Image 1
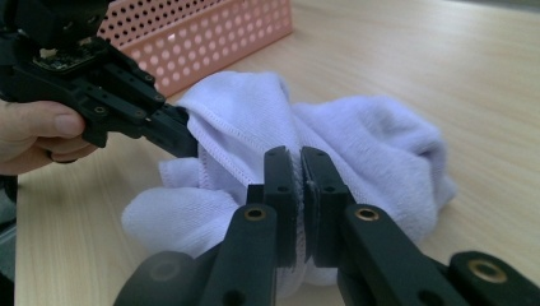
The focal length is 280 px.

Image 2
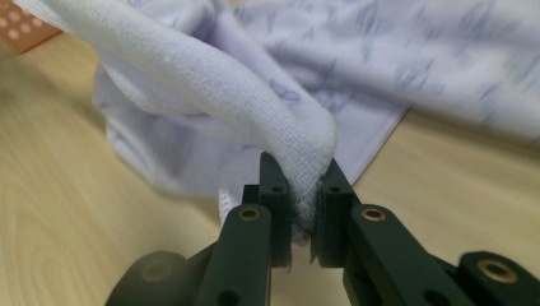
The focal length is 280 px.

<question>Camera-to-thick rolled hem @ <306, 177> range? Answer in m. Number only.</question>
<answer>0.088</answer>
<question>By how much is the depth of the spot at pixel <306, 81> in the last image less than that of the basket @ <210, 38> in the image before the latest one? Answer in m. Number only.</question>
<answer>0.135</answer>
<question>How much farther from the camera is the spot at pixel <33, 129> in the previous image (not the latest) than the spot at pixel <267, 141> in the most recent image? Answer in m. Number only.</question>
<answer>0.073</answer>
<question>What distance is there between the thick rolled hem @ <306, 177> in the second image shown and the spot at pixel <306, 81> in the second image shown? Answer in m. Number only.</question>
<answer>0.151</answer>
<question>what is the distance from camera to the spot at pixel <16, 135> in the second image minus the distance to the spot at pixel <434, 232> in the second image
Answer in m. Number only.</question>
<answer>0.137</answer>
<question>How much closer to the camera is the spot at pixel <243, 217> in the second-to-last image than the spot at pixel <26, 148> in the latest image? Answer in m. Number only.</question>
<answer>0.204</answer>
